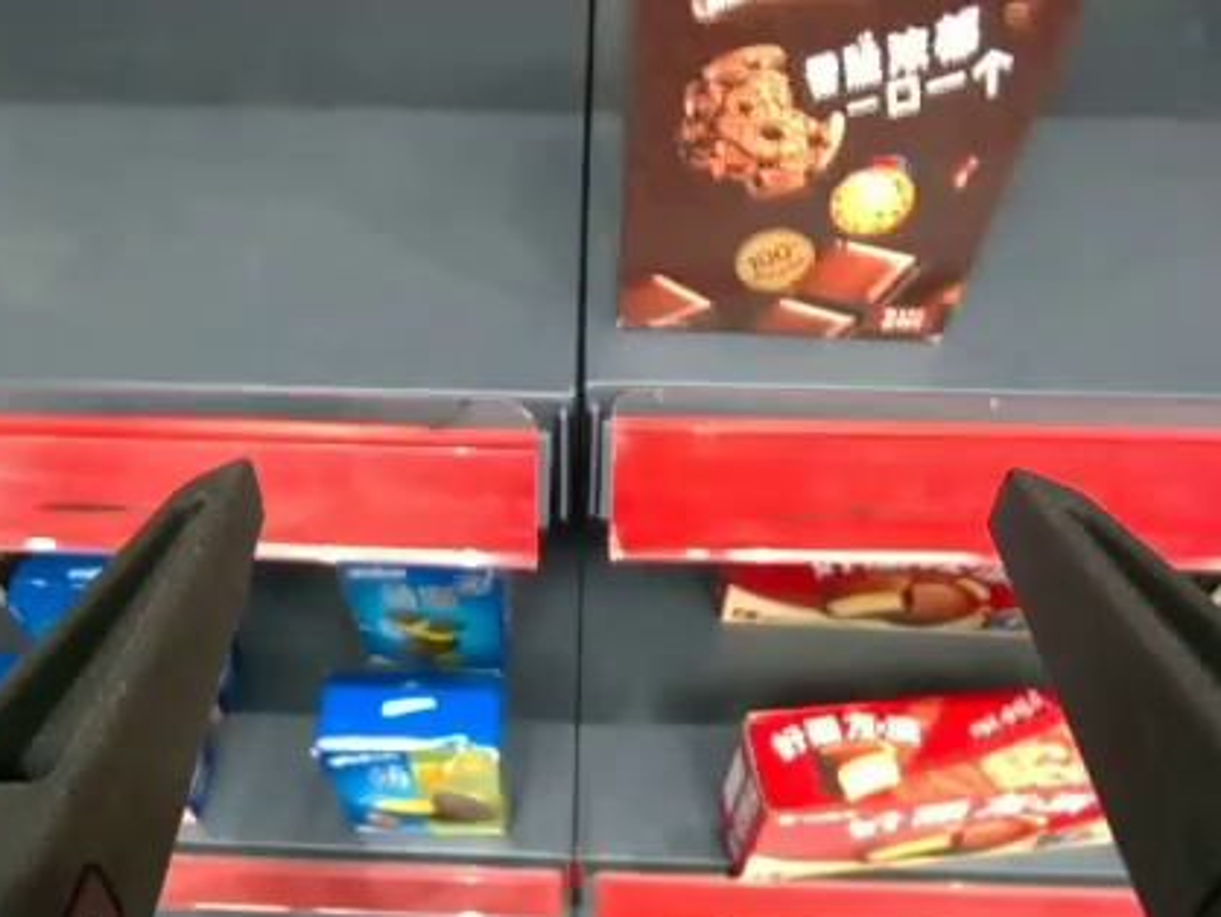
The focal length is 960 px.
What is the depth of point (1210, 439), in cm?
25.0
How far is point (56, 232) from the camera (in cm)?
29.2
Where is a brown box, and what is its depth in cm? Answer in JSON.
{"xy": [833, 115], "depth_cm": 21.1}
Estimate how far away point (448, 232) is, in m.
0.29
